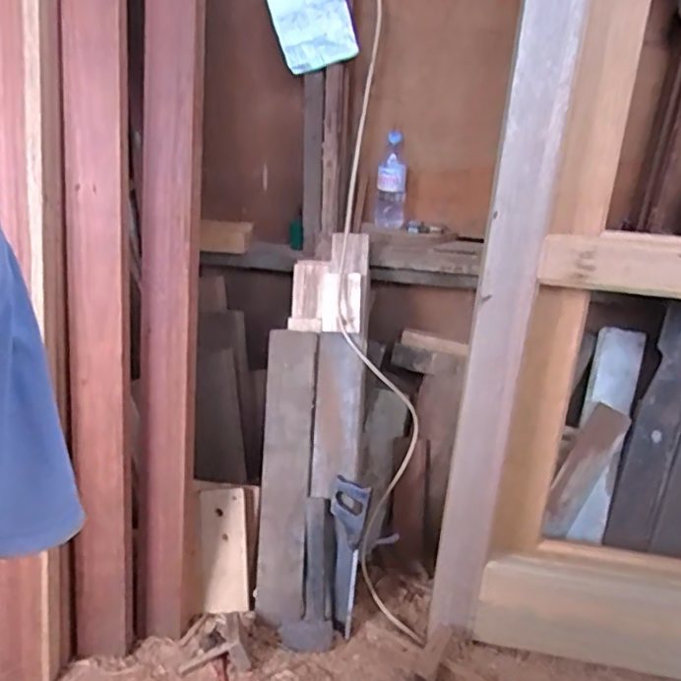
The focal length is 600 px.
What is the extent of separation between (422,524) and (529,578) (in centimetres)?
35.0

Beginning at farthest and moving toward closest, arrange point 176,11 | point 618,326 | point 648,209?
point 618,326, point 648,209, point 176,11

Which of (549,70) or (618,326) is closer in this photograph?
(549,70)

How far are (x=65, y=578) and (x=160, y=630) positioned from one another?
9.82 inches

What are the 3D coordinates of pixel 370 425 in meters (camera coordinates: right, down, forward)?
(0.081, 0.229, 1.611)

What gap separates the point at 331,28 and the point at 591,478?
123.2cm

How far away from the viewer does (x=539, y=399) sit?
1.29 m

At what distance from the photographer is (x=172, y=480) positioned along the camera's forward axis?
4.259 ft

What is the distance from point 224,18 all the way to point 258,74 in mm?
149

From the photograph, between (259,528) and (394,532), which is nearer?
(259,528)

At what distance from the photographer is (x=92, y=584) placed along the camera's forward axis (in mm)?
1254

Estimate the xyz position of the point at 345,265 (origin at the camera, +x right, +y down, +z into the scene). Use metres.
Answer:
(0.013, -0.179, 1.425)

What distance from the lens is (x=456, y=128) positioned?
1419mm

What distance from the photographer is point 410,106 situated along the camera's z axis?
4.899 feet

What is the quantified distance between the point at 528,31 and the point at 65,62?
2.725ft

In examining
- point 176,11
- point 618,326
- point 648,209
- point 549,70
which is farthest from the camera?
point 618,326

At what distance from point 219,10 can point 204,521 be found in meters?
1.21

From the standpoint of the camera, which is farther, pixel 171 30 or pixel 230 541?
pixel 230 541

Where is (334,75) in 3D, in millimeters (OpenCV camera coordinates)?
(-14, -591, 1334)

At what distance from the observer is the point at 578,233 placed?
1.12m

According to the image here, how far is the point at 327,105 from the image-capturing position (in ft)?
4.51

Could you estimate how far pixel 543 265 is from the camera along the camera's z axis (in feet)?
3.67

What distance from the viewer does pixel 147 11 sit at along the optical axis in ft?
3.87
